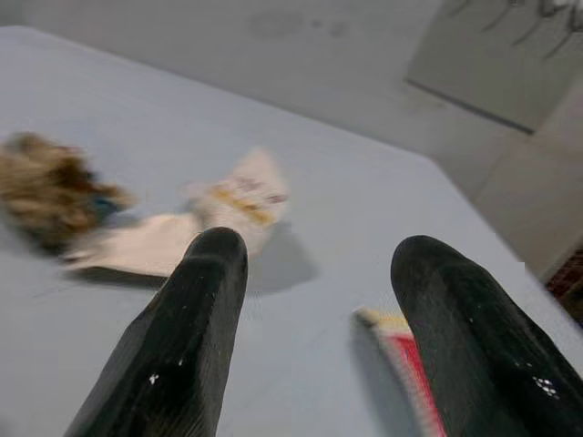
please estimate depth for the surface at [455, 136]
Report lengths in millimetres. 802
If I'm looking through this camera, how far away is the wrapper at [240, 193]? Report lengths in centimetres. 26.4
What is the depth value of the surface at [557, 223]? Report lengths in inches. 34.0
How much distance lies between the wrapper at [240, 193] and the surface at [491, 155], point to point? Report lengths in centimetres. 73.0
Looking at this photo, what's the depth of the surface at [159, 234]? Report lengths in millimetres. 251
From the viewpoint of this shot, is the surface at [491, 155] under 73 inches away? Yes.
